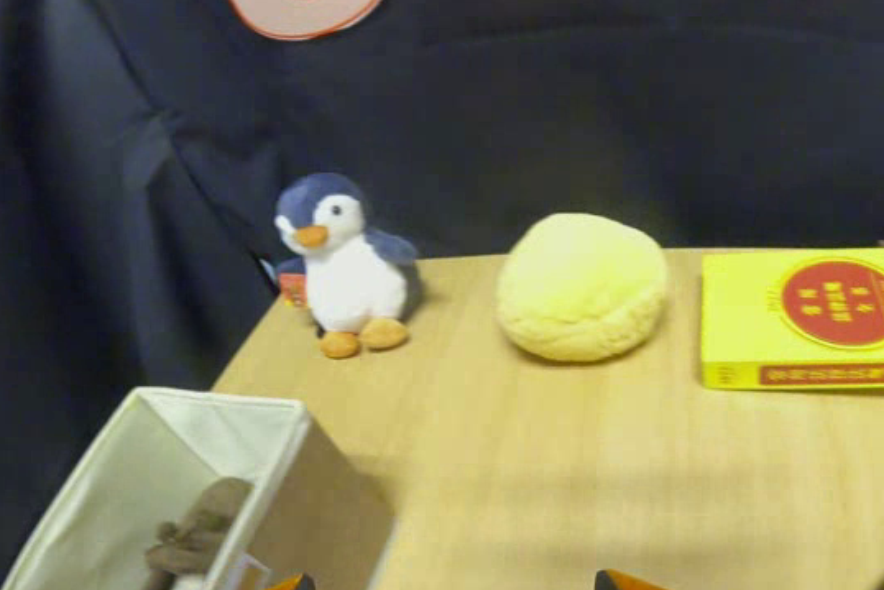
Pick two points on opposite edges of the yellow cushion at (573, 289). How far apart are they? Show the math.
True span ≈ 16.3 cm
Edge pixels: (495, 289), (669, 289)
Apparent span = 669 − 495 = 174 px
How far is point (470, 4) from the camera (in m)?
0.52
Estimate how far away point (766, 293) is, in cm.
46.4
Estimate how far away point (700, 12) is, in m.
0.42
